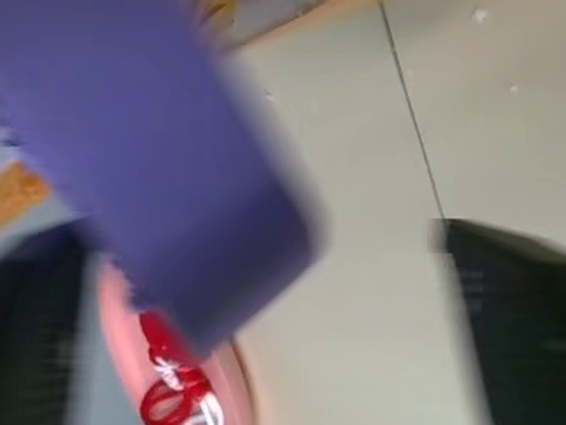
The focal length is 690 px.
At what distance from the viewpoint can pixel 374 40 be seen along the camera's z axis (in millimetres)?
288

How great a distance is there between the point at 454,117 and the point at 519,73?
0.033 m

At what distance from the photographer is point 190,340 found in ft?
0.269

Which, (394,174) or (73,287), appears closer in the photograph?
(73,287)

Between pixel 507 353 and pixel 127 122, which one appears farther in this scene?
pixel 507 353

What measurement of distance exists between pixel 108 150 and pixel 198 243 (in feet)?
0.048

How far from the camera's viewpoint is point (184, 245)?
76mm

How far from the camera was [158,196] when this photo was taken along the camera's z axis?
0.074 metres

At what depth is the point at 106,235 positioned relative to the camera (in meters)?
0.074

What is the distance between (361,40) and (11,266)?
23.6 cm

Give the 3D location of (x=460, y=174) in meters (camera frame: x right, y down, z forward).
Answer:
(0.068, -0.015, 0.277)

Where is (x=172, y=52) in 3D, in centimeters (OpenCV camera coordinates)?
(-1.1, -1.6, 7.0)

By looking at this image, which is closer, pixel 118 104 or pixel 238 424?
pixel 118 104

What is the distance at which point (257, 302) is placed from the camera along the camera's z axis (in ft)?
0.275

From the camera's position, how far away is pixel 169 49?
69mm

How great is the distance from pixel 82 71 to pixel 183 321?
0.031 m

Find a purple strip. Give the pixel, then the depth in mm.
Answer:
(108,98), 68 mm

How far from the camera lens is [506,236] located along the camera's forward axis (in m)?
0.099
